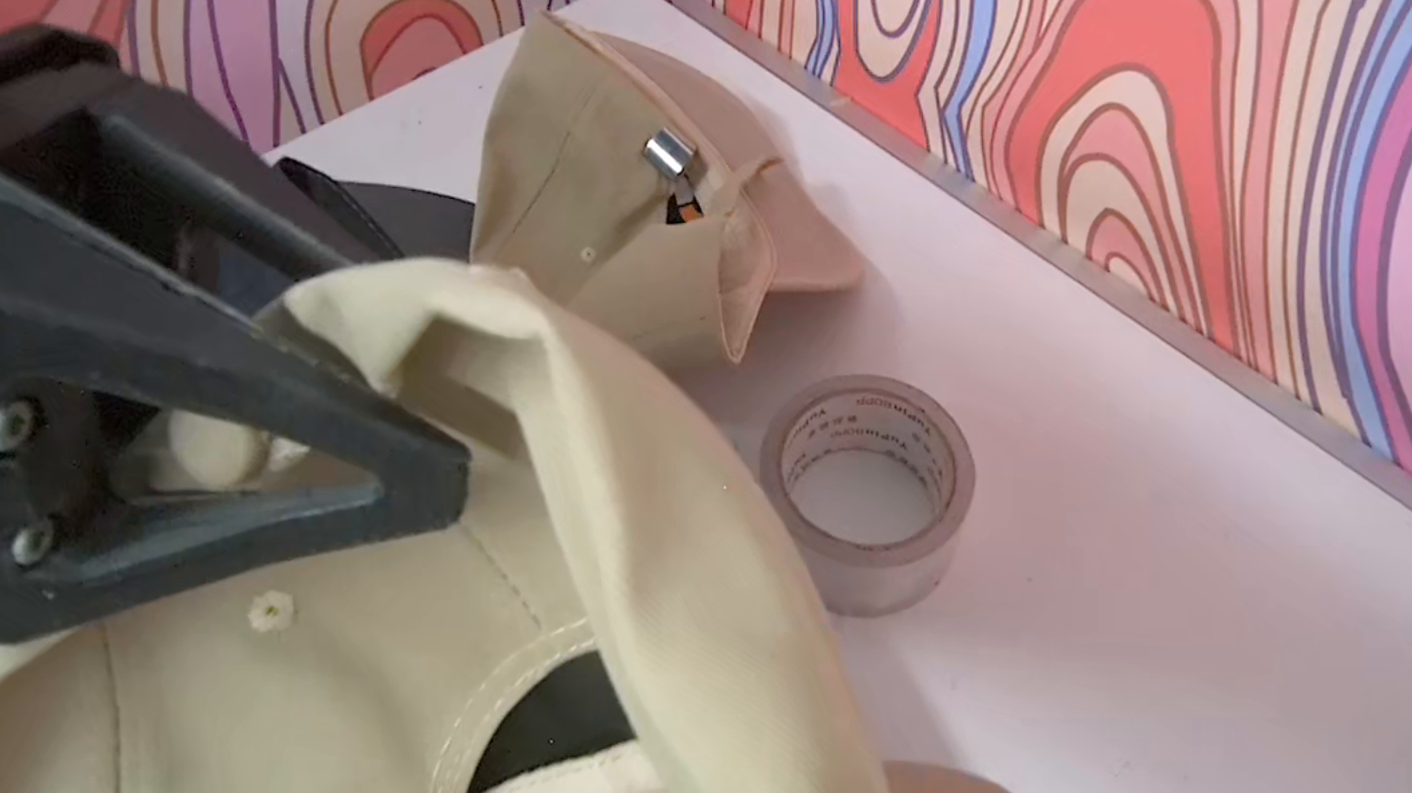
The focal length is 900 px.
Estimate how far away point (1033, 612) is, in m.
0.423
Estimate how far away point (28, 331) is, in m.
0.120
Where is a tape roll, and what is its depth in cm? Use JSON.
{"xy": [863, 410], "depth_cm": 44.9}
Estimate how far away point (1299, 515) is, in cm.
45.7
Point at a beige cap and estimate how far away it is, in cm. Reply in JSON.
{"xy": [657, 282], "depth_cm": 40.5}
